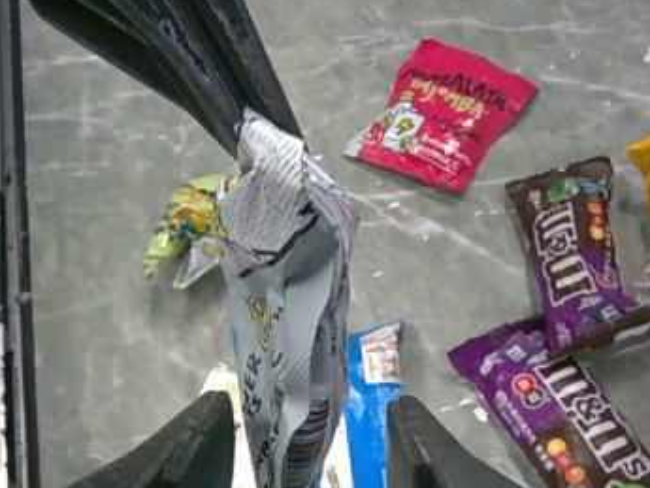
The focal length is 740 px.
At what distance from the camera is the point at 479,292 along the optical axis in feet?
1.372

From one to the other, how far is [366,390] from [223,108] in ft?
0.783

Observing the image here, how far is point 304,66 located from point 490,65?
5.23 inches

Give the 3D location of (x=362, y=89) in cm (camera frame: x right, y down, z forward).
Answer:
(2.6, -10.5, 52.0)

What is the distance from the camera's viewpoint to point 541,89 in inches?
18.99

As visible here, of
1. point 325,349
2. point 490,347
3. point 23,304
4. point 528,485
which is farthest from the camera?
point 23,304

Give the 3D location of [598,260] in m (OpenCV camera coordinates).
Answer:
(0.140, 0.009, 0.378)

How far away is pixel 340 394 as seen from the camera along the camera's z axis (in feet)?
0.410

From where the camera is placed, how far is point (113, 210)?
51.9 cm

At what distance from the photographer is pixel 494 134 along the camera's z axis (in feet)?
1.539

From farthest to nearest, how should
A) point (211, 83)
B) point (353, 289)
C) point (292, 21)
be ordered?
point (292, 21), point (353, 289), point (211, 83)

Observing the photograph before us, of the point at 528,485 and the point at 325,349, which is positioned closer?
the point at 325,349

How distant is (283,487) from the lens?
12.3 centimetres

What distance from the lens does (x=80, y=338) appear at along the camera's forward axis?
471 millimetres

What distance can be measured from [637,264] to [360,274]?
0.511ft

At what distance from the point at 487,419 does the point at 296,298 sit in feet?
0.942

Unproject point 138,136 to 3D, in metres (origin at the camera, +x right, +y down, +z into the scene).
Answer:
(-0.135, -0.077, 0.551)

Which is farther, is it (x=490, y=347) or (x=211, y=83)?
(x=490, y=347)

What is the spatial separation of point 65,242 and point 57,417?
129 millimetres

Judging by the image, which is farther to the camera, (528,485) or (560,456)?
(528,485)

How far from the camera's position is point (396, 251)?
1.464ft

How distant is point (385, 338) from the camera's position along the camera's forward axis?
0.392 metres

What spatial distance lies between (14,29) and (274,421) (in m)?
0.621
